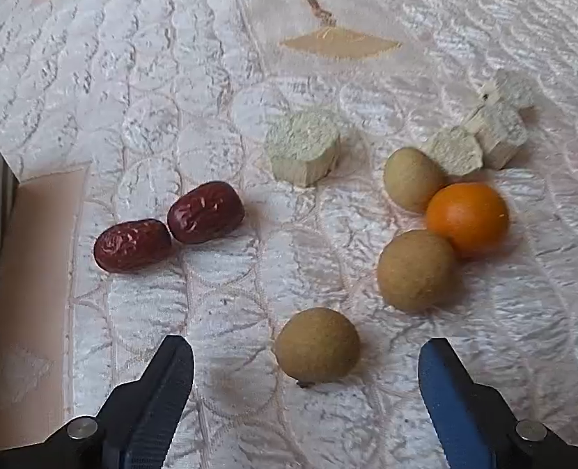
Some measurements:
distance camera the bright orange mandarin at pixel (468,218)
(Unit: millimetres) Reply in plain English. The bright orange mandarin at pixel (468,218) has a depth from the camera of 138 millimetres.
distance camera point (1,337)
(Unit: millimetres) Reply in plain English. Point (1,337) has a depth from the camera of 133 millimetres.
distance camera the quilted pink bed cover at pixel (184,81)
(Unit: millimetres) Reply in plain English. The quilted pink bed cover at pixel (184,81) has a depth from the camera of 218 millimetres.
distance camera the small round brown longan at pixel (316,346)
(Unit: millimetres) Reply in plain English. The small round brown longan at pixel (316,346) has a depth from the camera of 118 millimetres.
distance camera point (208,330)
(Unit: millimetres) Reply in plain English. Point (208,330) has a depth from the camera of 140 millimetres.
